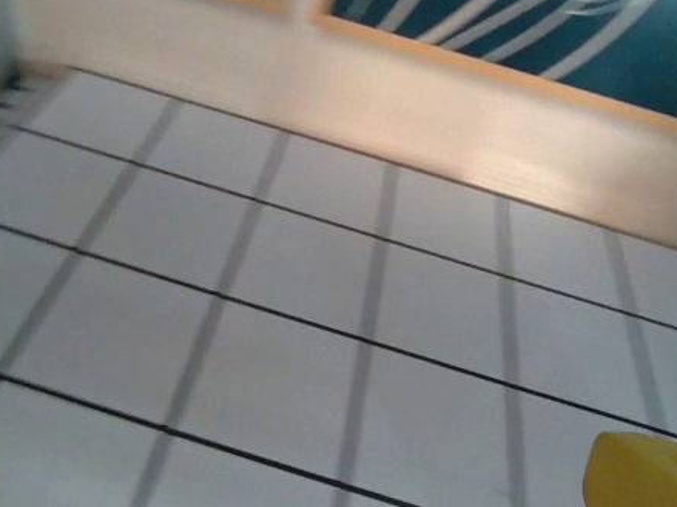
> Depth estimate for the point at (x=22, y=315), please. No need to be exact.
35 centimeters
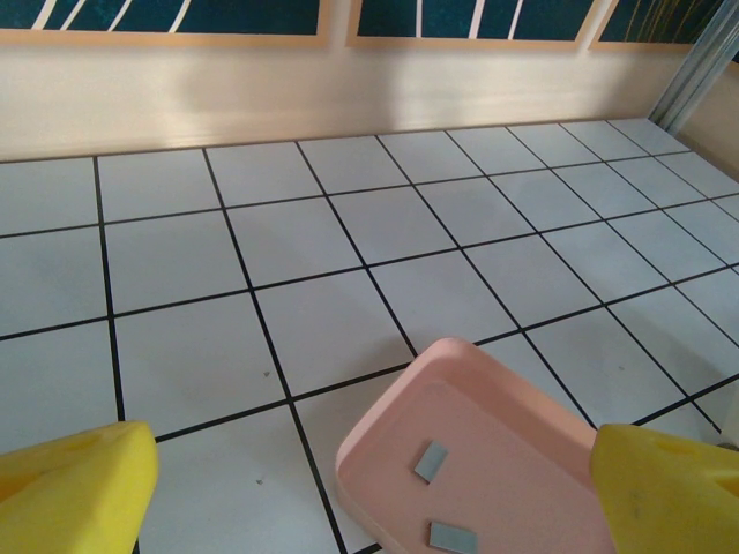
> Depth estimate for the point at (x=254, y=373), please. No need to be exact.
31 centimeters
